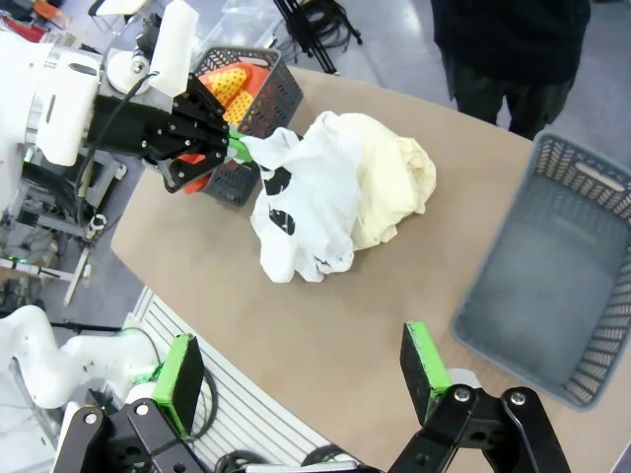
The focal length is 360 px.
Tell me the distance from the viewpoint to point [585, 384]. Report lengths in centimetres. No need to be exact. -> Roughly 35 centimetres from the viewpoint.
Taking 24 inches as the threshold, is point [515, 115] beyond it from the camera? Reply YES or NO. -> YES
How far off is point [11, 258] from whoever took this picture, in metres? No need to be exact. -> I'd estimate 1.80 metres.
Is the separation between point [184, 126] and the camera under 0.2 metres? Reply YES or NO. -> NO
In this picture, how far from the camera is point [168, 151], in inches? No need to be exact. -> Depth: 11 inches.
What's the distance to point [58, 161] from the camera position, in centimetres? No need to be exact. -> Looks like 19 centimetres.
